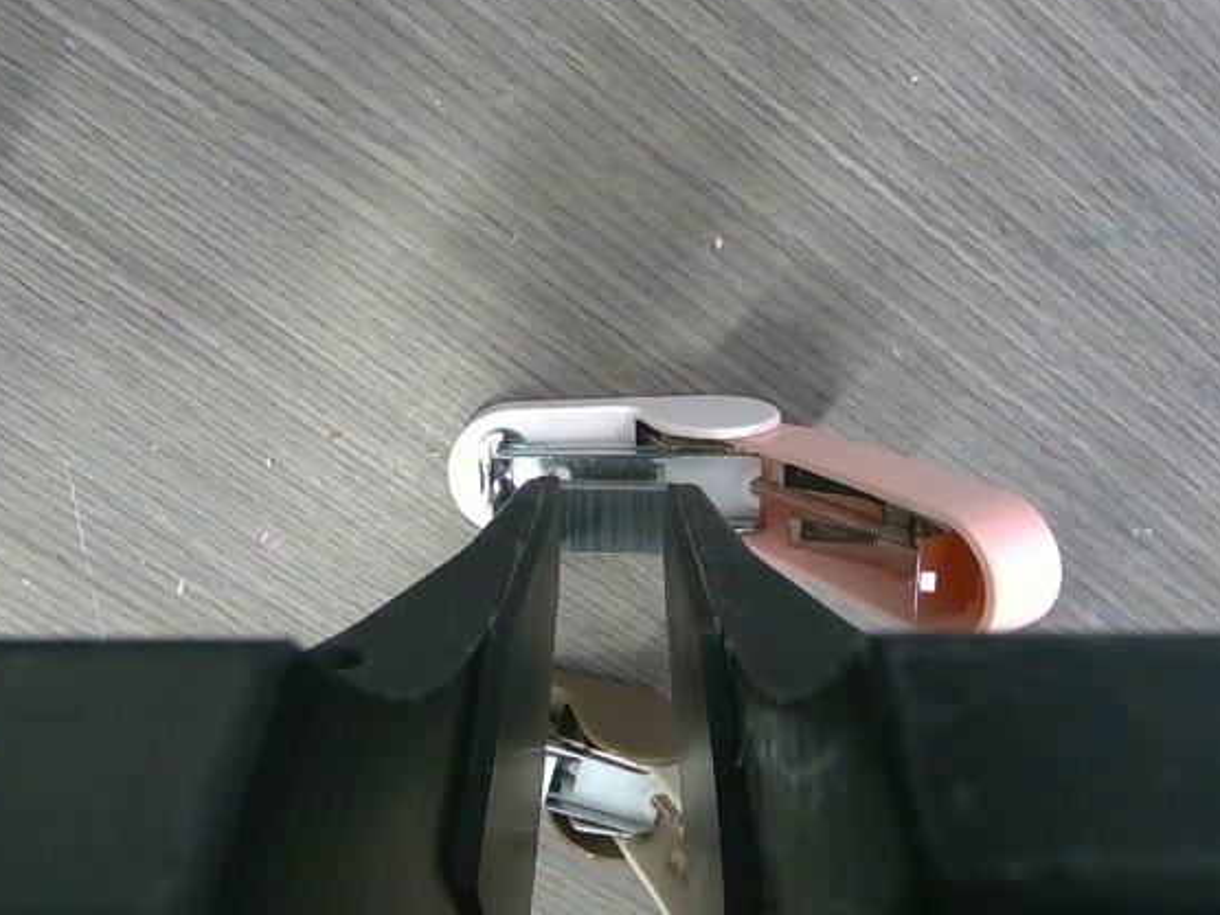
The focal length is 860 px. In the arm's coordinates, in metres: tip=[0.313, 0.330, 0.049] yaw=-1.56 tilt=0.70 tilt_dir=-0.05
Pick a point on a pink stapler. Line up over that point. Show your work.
Pink stapler: pixel (931, 547)
Where the gripper would land: (610, 486)
Gap right in the picture ≈ 0.047 m
Gap up in the picture ≈ -0.001 m
Picture right, in the arm's axes = (cos(yaw), sin(yaw)) = (cos(-1.56), sin(-1.56)) = (0.011, -1.000)
Picture up, in the arm's axes = (-sin(yaw), cos(yaw)) = (1.000, 0.011)
Move = gap right · picture right + gap up · picture up = 0.047 · (0.011, -1.000) + (-0.001) · (1.000, 0.011) = (0.000, -0.047) m
Goal = tip + move = (0.313, 0.330) + (0.000, -0.047) = (0.313, 0.283) m
Distance to move = √(0.000² + (-0.047)²) = 0.047 m
Lined up already (within 0.02 m)? 0.047 ≥ 0.02, so no
